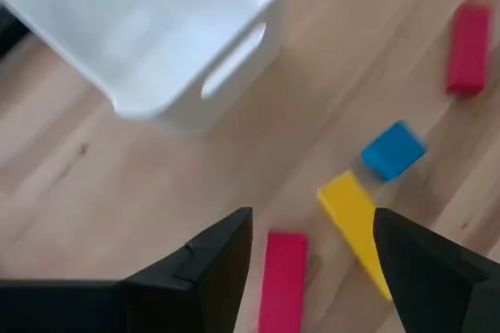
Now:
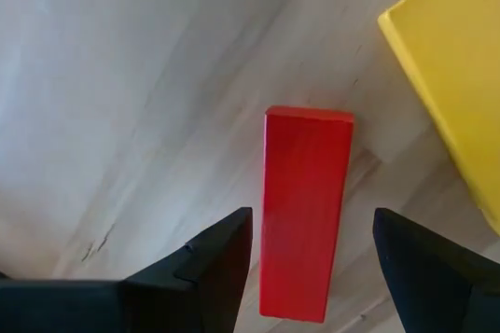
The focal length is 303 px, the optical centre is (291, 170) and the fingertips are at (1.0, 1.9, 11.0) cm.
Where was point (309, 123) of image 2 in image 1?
[286, 237]
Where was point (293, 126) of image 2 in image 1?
[279, 238]
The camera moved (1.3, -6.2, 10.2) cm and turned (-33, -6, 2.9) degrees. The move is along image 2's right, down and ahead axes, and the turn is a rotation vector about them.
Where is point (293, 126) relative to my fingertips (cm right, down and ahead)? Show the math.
Match in image 1: (279, 238)
Lens distortion: small
Without the rotation = (279, 238) rotated by (33, 6, -2.9) degrees = (311, 57)
Disparity in y = 57 - 126 = -69 px
Pixels from centre = 57 - 170 = -113 px
Depth = (focal length * move down - pixels from centre * move ahead) / disparity = (303 * (-6.2) - (-113) * 10.2) / (-69) = (-1878.6 - (-1152.6)) / (-69) = -726 / (-69) = 10.5 cm
Right of the camera = (x - centre x) * depth / focal length = (293 - 291) * 10.5 / 303 = 0.1 cm
Down from the camera = (y - centre y) * depth / focal length = (126 - 170) * 10.5 / 303 = -1.5 cm
From the fingertips = (right, down, depth) - fingertips = (0.1, -1.5, 10.5) - (1.0, 1.9, 11.0) = (-0.9, -3.4, -0.5) cm
Is that point where the fingertips would close? no
